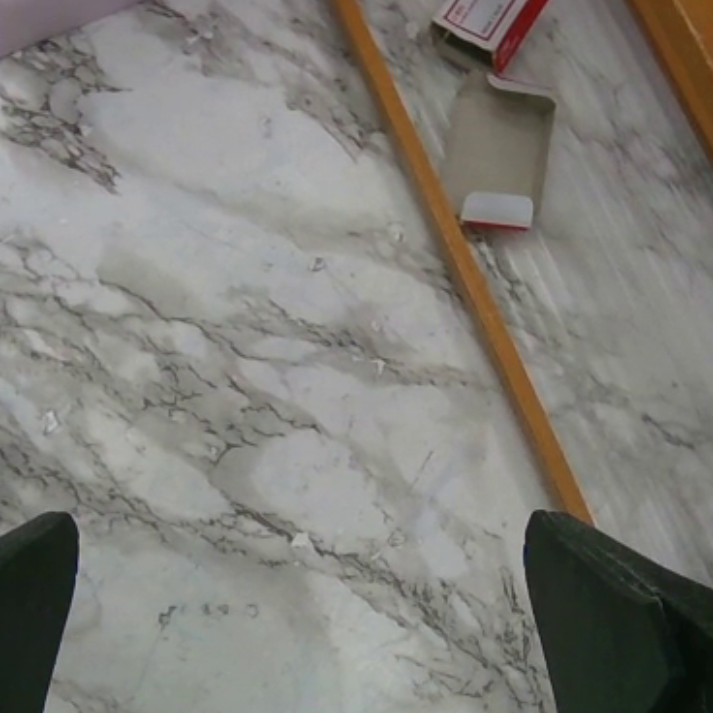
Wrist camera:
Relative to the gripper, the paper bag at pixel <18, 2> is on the left.
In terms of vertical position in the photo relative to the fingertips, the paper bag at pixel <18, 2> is further up.
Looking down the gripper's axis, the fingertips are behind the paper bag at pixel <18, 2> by 29.8 centimetres.
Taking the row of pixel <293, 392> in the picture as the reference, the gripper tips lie below it.
